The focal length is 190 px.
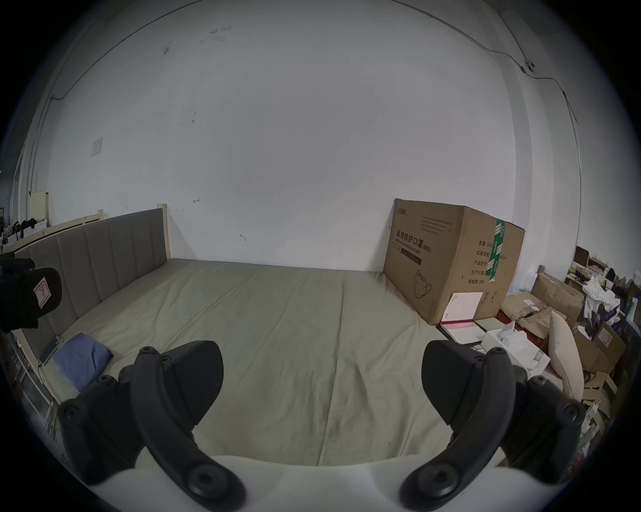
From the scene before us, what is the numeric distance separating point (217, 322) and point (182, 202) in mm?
893

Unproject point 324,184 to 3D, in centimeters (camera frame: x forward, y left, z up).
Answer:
(103.4, -2.2, 41.1)

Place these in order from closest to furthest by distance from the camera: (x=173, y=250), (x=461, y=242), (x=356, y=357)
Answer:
(x=356, y=357) → (x=461, y=242) → (x=173, y=250)

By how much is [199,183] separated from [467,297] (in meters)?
1.539

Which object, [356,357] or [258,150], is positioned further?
[258,150]

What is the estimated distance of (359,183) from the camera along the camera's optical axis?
1.045 meters

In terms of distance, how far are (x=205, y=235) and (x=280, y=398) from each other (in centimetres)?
106.3

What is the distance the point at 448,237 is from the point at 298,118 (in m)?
0.992

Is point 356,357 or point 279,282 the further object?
point 279,282

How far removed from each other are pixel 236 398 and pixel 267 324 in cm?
29.5

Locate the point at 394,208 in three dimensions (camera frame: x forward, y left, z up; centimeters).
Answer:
(110.4, -46.0, 30.0)

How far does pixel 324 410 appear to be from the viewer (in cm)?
32.8

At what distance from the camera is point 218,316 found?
59.5 centimetres

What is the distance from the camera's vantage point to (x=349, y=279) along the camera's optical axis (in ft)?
3.460

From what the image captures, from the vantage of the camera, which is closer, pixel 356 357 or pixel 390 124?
pixel 356 357

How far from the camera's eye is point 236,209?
3.395 ft

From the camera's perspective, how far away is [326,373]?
1.422ft

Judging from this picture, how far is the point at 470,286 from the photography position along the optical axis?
62.4 centimetres

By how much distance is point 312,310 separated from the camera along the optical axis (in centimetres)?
72.1

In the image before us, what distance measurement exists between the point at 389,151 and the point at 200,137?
1.177 m

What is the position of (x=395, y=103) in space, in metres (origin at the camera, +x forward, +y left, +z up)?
(0.876, -0.471, 0.959)

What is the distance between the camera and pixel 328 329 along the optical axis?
61.3cm

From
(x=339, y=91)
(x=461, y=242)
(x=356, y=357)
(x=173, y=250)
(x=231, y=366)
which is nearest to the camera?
(x=231, y=366)
